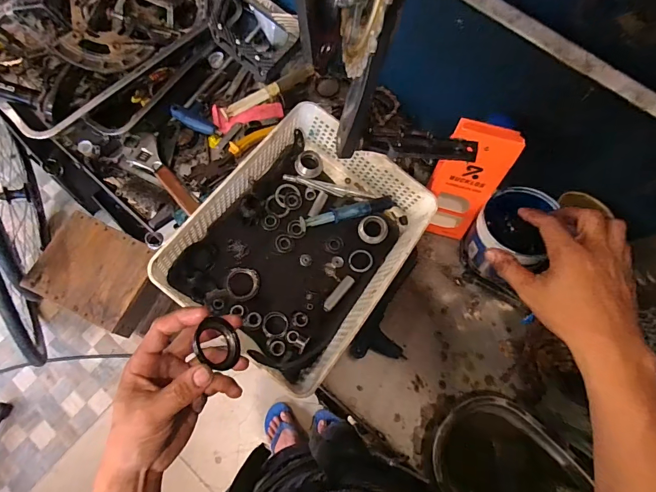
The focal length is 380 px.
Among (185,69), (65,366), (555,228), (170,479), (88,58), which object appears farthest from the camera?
(65,366)

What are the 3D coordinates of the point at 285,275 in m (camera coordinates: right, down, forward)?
(-0.063, 0.043, 0.550)

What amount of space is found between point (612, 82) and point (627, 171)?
142 millimetres

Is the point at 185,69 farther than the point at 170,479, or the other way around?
the point at 170,479

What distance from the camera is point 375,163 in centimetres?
56.4

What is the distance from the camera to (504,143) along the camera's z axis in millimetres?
473

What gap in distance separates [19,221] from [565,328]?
1429 mm

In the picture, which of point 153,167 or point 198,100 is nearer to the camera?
point 153,167

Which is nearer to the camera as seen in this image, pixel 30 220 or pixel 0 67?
pixel 0 67

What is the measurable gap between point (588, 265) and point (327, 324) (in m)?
0.300

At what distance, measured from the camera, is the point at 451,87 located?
2.009 feet

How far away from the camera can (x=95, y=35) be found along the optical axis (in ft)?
1.811

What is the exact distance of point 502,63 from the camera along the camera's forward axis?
0.560 metres

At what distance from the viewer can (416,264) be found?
0.594m

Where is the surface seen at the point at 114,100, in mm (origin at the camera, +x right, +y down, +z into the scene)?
(-365, -247, 624)

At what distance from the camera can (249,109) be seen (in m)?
0.648

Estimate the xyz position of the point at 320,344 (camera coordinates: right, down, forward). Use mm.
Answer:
(-11, 132, 513)

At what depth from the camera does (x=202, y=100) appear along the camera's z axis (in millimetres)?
655

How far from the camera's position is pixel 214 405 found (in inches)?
52.04

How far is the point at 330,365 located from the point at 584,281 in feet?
0.880

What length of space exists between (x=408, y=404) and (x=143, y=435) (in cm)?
35.2

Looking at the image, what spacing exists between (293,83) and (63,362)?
51.26 inches

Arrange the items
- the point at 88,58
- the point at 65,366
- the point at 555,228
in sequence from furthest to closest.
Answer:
the point at 65,366 → the point at 88,58 → the point at 555,228
